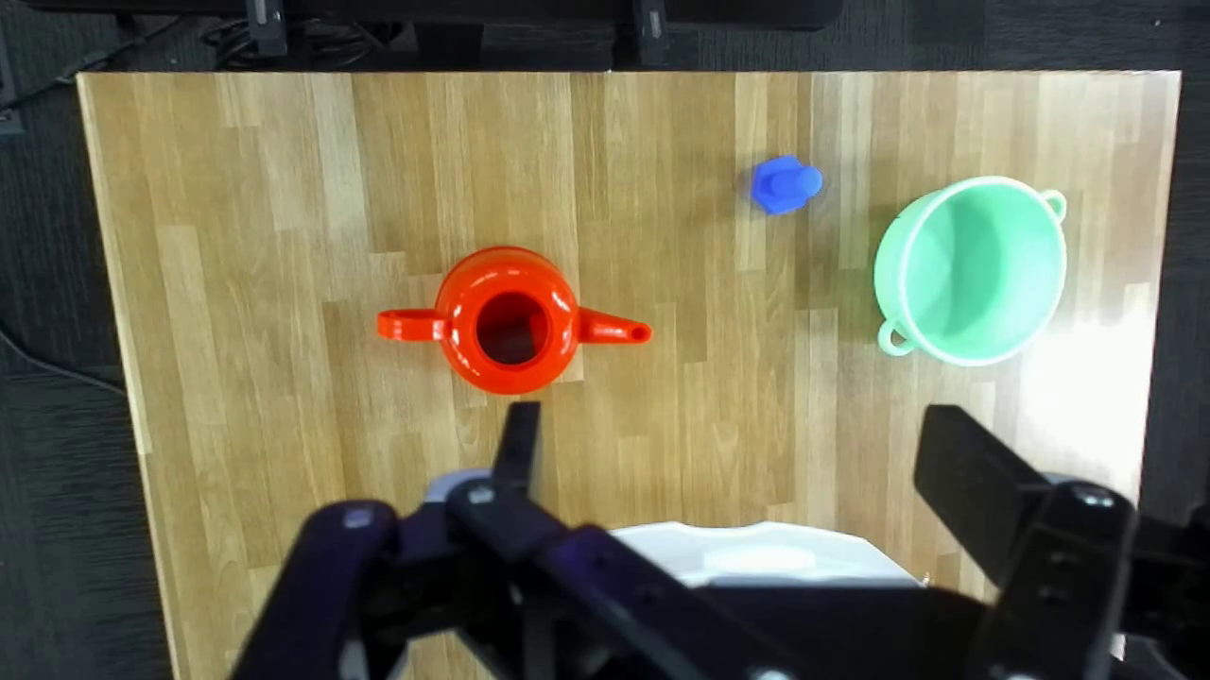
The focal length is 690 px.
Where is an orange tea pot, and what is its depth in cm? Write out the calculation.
Pixel: (470, 354)
Edges: (479, 389), (550, 260)
Apparent size = sqrt((550 - 479)**2 + (389 - 260)**2) = 147 px
Actual size ~ 10.5 cm
Distance from the camera = focal length * actual size / apparent size = 690 * 10.5 / 147 = 49.3 cm
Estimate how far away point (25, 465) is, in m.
1.255
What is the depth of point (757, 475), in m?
0.635
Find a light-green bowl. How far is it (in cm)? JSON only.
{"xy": [988, 275], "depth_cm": 62.2}
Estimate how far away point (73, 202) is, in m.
1.193
